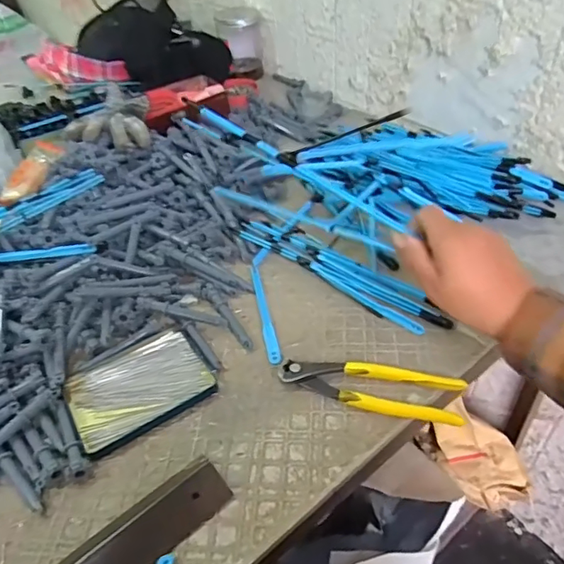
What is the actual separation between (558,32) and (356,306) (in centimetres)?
39.3

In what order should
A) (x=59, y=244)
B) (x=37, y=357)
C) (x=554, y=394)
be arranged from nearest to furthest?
(x=554, y=394) < (x=37, y=357) < (x=59, y=244)

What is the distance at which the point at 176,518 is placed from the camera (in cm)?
38.8

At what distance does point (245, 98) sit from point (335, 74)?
16.9 centimetres

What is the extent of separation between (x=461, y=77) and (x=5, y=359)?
2.176 feet

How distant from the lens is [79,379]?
1.650ft

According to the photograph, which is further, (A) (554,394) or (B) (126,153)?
(B) (126,153)

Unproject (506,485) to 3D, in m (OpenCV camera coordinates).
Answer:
(0.393, 0.356, 0.890)

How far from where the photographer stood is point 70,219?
606 mm

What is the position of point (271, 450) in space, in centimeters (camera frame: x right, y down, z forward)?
(-0.9, 14.4, 43.6)

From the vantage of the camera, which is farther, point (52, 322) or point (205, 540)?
point (52, 322)

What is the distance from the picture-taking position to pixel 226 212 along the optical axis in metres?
0.66

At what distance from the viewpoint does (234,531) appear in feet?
1.28

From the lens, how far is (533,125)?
25.90 inches

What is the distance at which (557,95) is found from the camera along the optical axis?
2.029 feet

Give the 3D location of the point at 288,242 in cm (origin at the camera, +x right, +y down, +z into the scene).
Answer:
(0.8, -4.7, 61.4)

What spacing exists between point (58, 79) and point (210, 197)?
0.58 meters

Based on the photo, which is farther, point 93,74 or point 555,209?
point 93,74

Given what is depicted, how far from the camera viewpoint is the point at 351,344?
1.684 ft

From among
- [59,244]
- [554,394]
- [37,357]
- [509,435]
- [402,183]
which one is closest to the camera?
[554,394]

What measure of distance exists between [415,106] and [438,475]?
62.9 cm

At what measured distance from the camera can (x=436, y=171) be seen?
653 mm

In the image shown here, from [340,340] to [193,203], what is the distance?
281mm
